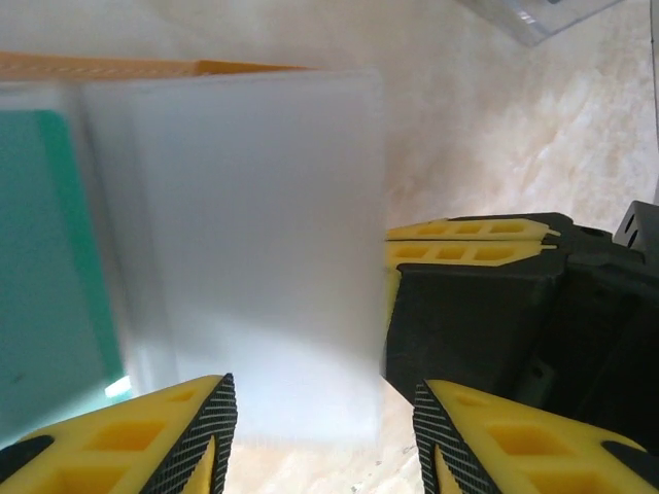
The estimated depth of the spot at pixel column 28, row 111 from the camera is 83 mm.
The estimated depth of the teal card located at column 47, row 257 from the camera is 86 mm.
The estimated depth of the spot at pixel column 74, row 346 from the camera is 91 mm.
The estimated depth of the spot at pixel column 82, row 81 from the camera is 90 mm.
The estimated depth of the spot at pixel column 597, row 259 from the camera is 89 mm.
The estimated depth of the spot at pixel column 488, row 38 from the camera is 183 mm.
